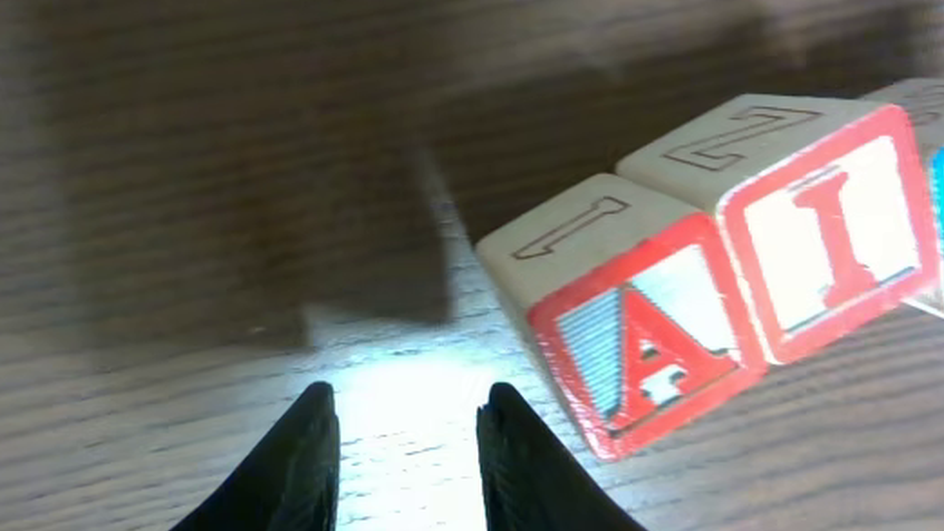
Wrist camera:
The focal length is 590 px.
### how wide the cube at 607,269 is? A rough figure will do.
Something like 3 cm.

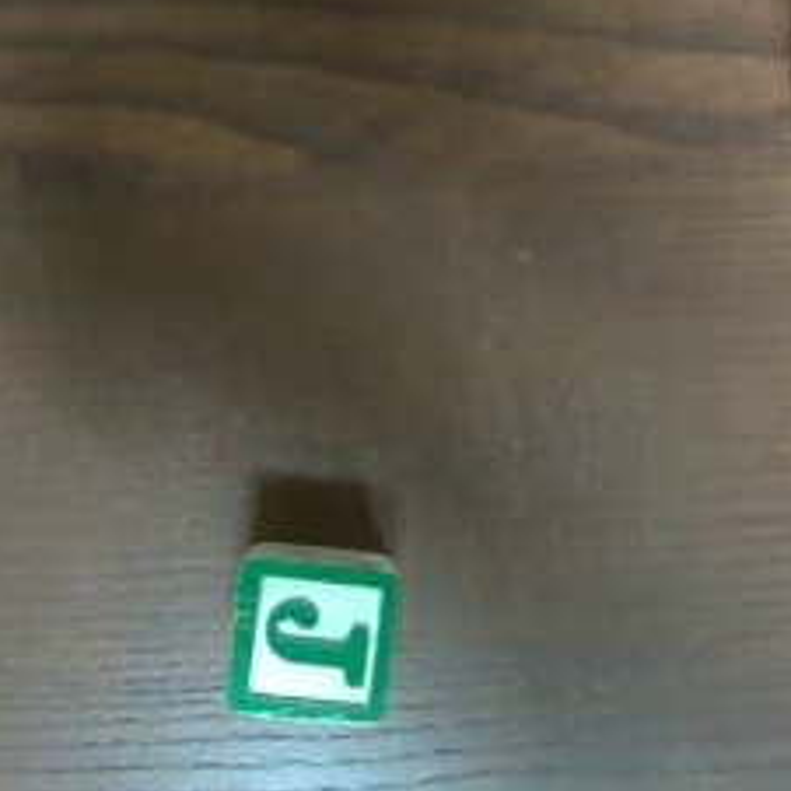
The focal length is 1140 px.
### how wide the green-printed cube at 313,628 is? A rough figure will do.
Something like 3 cm.

